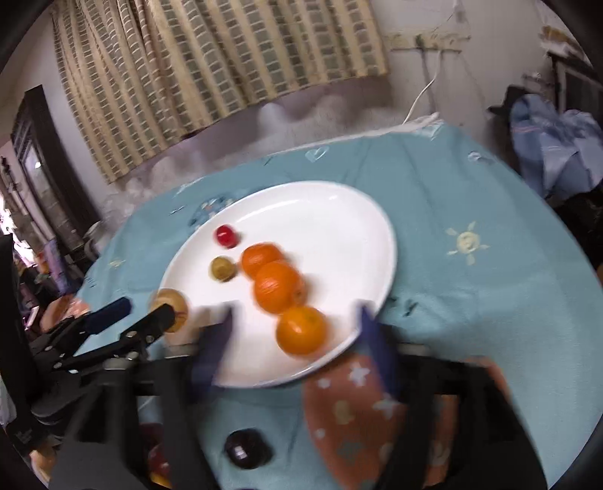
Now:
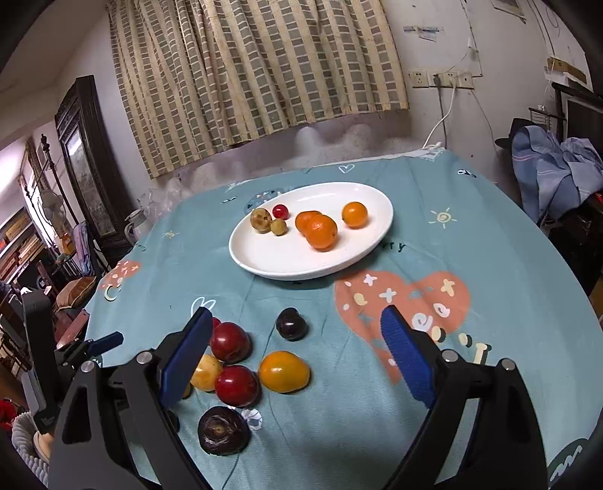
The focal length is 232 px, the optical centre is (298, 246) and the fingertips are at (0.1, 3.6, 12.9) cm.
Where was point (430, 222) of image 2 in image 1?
[449, 252]
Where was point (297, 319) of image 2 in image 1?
[252, 447]
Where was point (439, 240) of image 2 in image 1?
[467, 288]
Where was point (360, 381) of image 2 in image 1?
out of view
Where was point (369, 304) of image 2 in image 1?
[356, 422]
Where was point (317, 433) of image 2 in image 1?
out of view
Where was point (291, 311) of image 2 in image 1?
[243, 435]
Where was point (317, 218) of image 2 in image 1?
[270, 268]
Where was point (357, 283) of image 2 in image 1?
[339, 381]
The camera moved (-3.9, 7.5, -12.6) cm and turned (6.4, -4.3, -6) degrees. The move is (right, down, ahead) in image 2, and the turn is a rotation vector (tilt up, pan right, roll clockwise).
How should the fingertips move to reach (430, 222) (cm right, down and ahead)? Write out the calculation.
In image 1: (449, 252)
Lens distortion: too large to triangulate
Depth ≈ 29.5 cm
Right of the camera ≈ 19.0 cm
Down from the camera ≈ -3.5 cm
Offset = (right, down, depth) − fingertips = (19.0, -3.5, 29.5) − (0.1, 3.6, 12.9) = (18.9, -7.1, 16.6) cm
Would closing now pinch that exact spot? no
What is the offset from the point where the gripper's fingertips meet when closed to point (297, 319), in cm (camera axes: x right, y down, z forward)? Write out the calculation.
In image 1: (252, 447)
Lens distortion: too large to triangulate
Depth ≈ 21.9 cm
Right of the camera ≈ -0.1 cm
Down from the camera ≈ 7.2 cm
Offset = (right, down, depth) − fingertips = (-0.1, 7.2, 21.9) − (0.1, 3.6, 12.9) = (-0.2, 3.6, 9.0) cm
Would closing now pinch that exact spot? no
